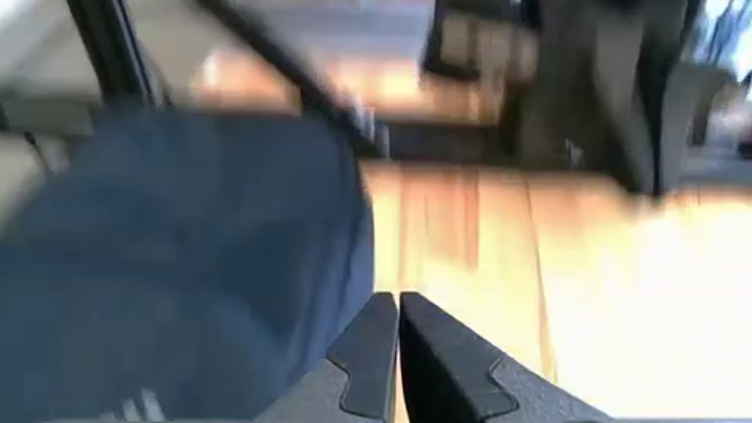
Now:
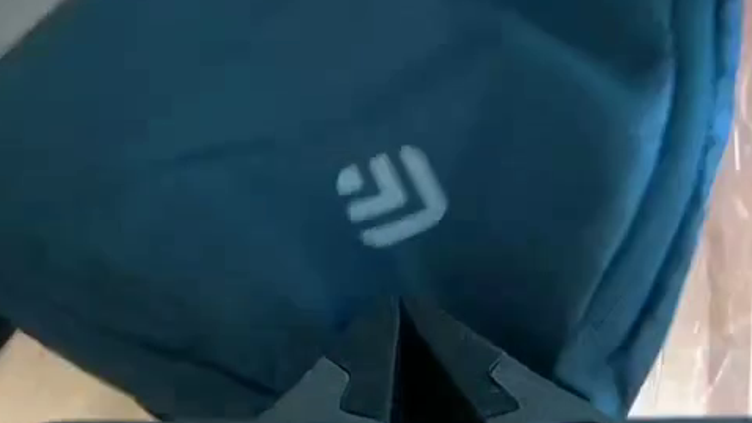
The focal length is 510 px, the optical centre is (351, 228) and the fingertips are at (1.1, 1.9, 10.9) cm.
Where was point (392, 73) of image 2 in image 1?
[134, 340]
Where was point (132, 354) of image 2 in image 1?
out of view
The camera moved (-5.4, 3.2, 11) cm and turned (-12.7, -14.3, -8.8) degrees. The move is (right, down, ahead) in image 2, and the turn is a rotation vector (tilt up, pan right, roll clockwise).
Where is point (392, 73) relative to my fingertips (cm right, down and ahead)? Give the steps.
In image 1: (134, 340)
Lens distortion: small
Without the rotation = (134, 340) rotated by (12.7, 14.3, 8.8) degrees = (270, 199)
Disparity in y = 199 − 73 = 126 px
Pixels from centre = 199 − 228 = -29 px
Depth = (focal length × move down − pixels from centre × move ahead) ÷ disparity = (510 × 3.2 − (-29) × 11) ÷ 126 = (1632 − (-319)) ÷ 126 = 1951 ÷ 126 = 15.5 cm
Right of the camera = (x − centre x) × depth ÷ focal length = (392 − 351) × 15.5 ÷ 510 = 1.2 cm
Down from the camera = (y − centre y) × depth ÷ focal length = (73 − 228) × 15.5 ÷ 510 = -4.7 cm
Offset = (right, down, depth) − fingertips = (1.2, -4.7, 15.5) − (1.1, 1.9, 10.9) = (0.1, -6.6, 4.6) cm
If I closed now, would that point be between the fingertips? no
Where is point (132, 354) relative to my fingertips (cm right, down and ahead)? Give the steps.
In image 1: out of view, so can't triangulate
Estimated depth ≈ 13.1 cm
Right of the camera = (x − centre x) × depth ÷ focal length = (132 − 351) × 13.1 ÷ 510 = -5.6 cm
Down from the camera = (y − centre y) × depth ÷ focal length = (354 − 228) × 13.1 ÷ 510 = 3.2 cm
Offset = (right, down, depth) − fingertips = (-5.6, 3.2, 13.1) − (1.1, 1.9, 10.9) = (-6.7, 1.3, 2.2) cm
If I closed now, would that point be between the fingertips? no
